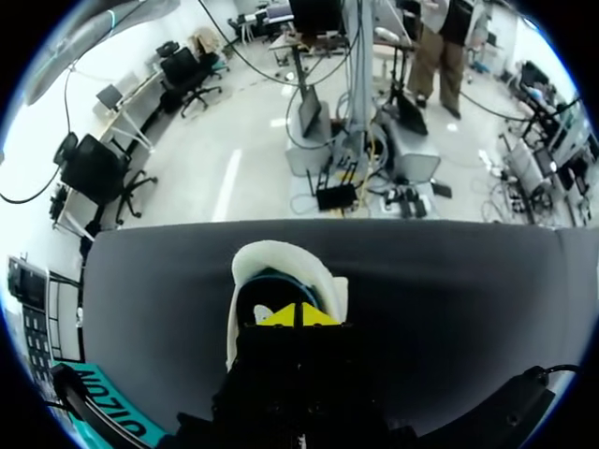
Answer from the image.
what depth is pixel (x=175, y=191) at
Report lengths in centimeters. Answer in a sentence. The estimated depth of pixel (x=175, y=191) from the camera is 139.1 centimeters.
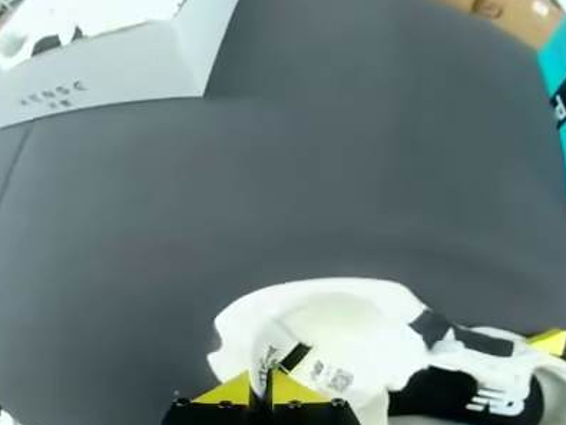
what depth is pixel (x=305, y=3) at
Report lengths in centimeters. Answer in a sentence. The estimated depth of pixel (x=305, y=3) from the camera is 32.5 centimeters.
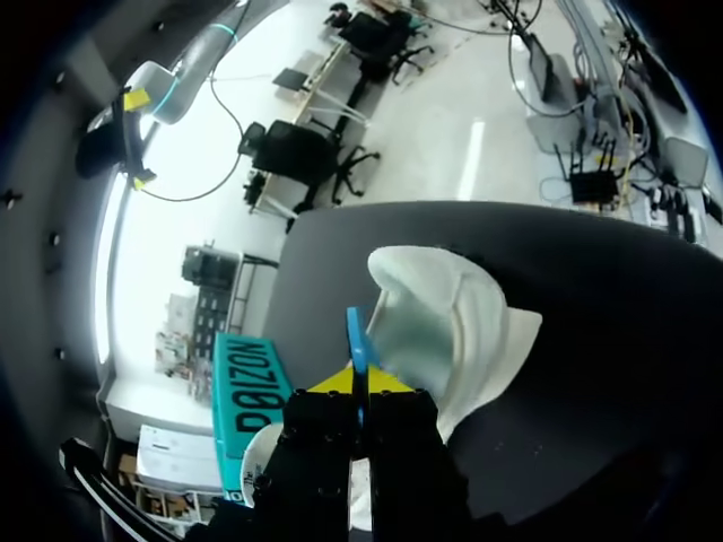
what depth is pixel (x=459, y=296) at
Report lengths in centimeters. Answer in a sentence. The estimated depth of pixel (x=459, y=296) from the camera is 11.0 centimeters.
